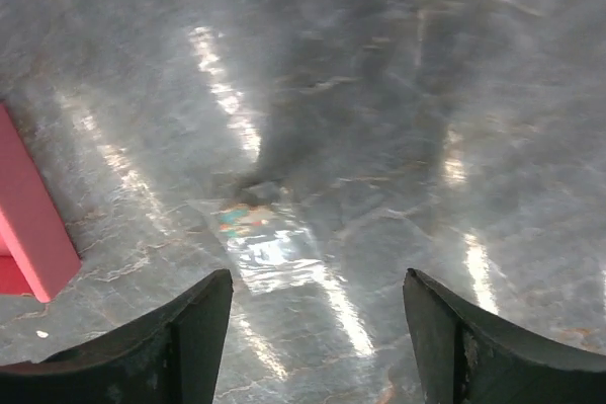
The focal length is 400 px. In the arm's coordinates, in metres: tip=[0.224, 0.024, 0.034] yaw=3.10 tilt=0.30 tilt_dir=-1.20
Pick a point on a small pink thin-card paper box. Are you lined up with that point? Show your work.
Small pink thin-card paper box: pixel (38, 259)
Where the gripper would land: (323, 238)
Gap right in the picture: about -0.118 m
Gap up in the picture: about -0.003 m
Picture right, in the arm's axes = (cos(yaw), sin(yaw)) = (cos(3.10), sin(3.10)) = (-0.999, 0.042)
Picture up, in the arm's axes = (-sin(yaw), cos(yaw)) = (-0.042, -0.999)
Move = gap right * picture right + gap up * picture up = -0.118 * (-0.999, 0.042) + (-0.003) * (-0.042, -0.999) = (0.118, -0.002) m
Goal = tip + move = (0.224, 0.024) + (0.118, -0.002) = (0.342, 0.022) m
Distance to move = sqrt(0.118^2 + (-0.002)^2) = 0.118 m
Lined up (within 0.02 m)? 0.118 >= 0.02, so no
